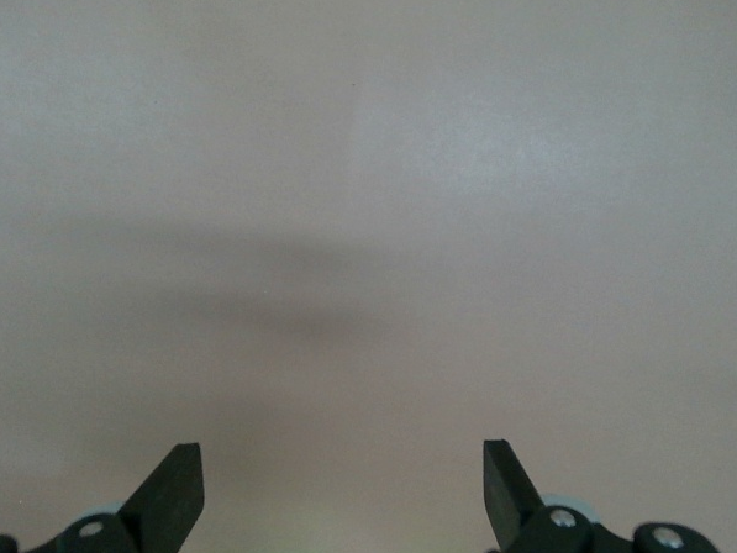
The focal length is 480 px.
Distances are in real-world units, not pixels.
Straight-line distance, point (346, 316) to point (457, 448): 22.9 centimetres.
The distance from the camera to point (231, 501) comes out to 66.7 centimetres.
The image puts point (173, 338) at a depth of 63.0 centimetres.
The z-distance from the camera to point (451, 42) is 54.1 centimetres.
